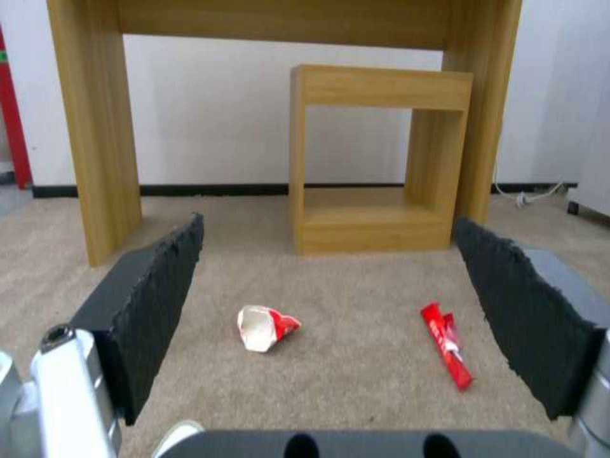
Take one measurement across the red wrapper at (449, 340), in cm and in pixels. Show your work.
Actual span ≈ 20.5 cm
Endpoints: (431, 303), (470, 384)
Span in pixels = √((470 - 431)² + (384 - 303)²) = 90 px
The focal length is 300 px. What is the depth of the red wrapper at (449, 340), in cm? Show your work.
Distance = focal length × actual span / span in pixels = 300 × 20.5 / 90 = 68.3 cm
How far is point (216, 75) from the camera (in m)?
1.504
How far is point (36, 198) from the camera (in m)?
1.491
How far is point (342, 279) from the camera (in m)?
0.970
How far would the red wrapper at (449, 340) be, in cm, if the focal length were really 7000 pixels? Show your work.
Distance = focal length × actual span / span in pixels = 7000 × 20.5 / 90 = 1594.4 cm
